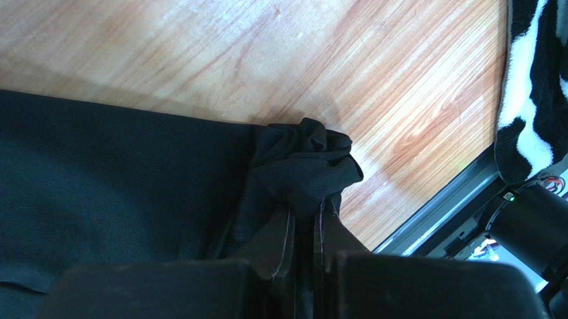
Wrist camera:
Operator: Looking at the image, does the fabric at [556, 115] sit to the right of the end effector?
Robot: yes
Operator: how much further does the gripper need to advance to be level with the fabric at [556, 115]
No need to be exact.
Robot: roughly 4 inches
